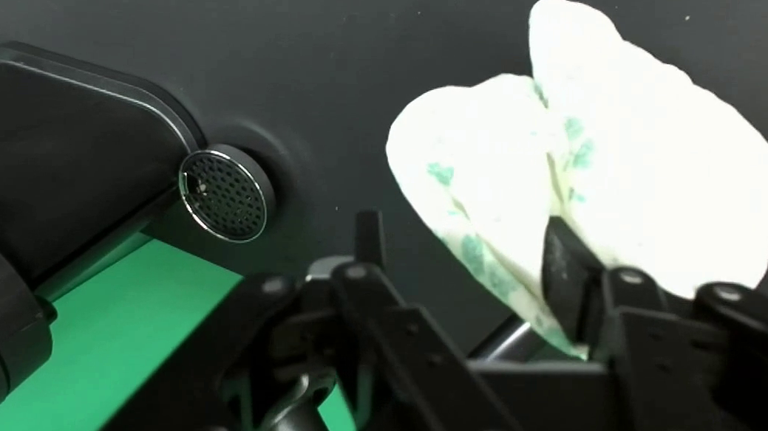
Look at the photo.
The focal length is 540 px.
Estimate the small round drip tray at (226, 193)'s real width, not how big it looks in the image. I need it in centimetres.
8.9 cm.
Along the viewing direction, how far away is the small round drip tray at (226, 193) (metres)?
0.462 m.
